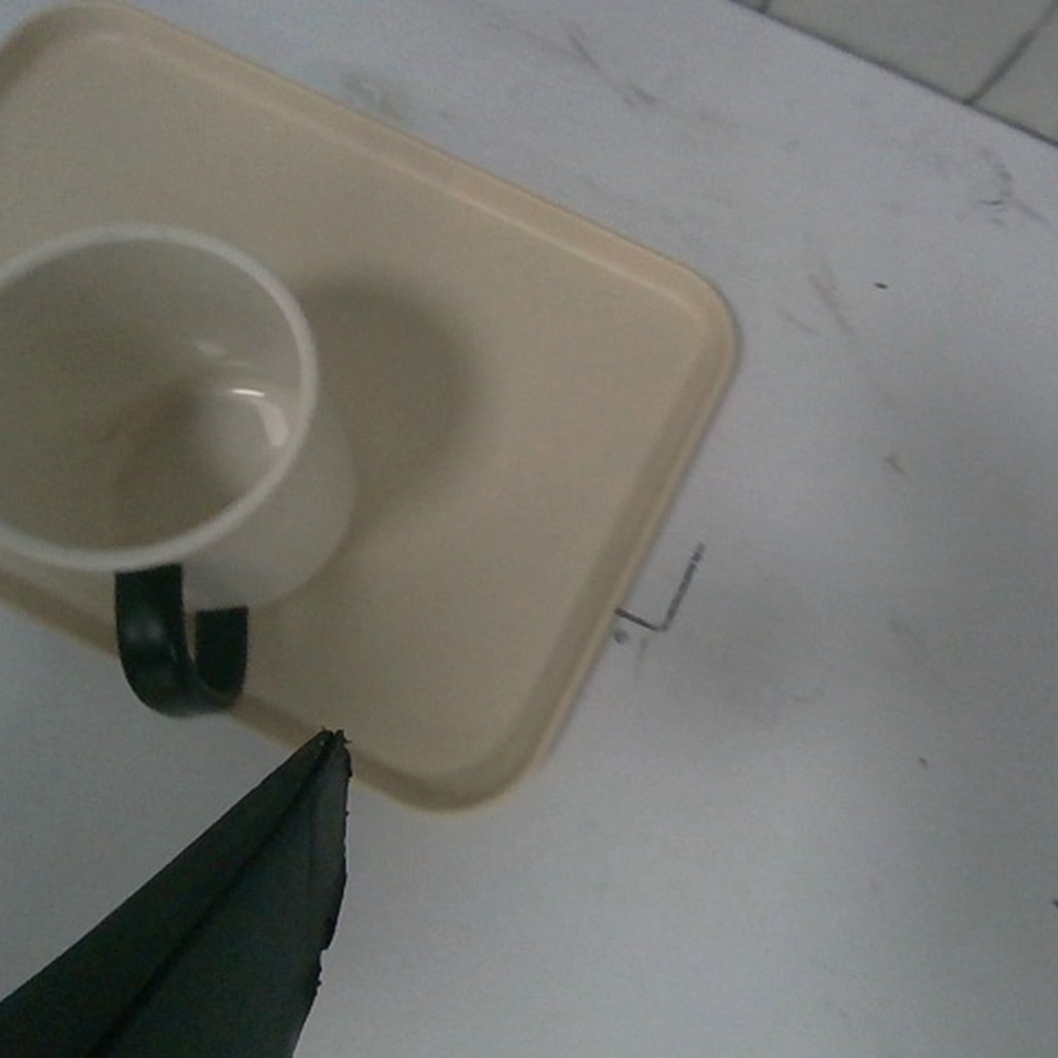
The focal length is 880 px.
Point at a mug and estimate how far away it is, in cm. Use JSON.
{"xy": [131, 424], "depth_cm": 29.9}
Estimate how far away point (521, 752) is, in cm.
28.9
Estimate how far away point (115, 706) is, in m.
0.281
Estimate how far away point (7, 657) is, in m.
0.283
